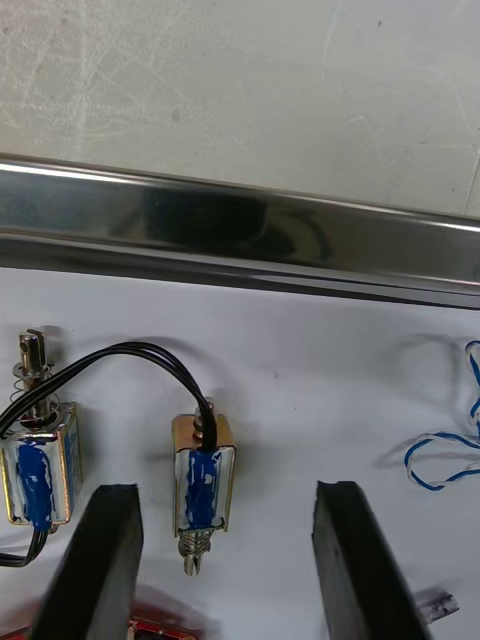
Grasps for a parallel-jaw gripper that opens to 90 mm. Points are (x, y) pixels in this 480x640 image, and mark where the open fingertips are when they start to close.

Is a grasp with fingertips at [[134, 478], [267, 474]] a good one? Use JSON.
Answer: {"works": true}

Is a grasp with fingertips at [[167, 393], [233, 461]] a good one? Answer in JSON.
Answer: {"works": false, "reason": "finger_hits_object"}

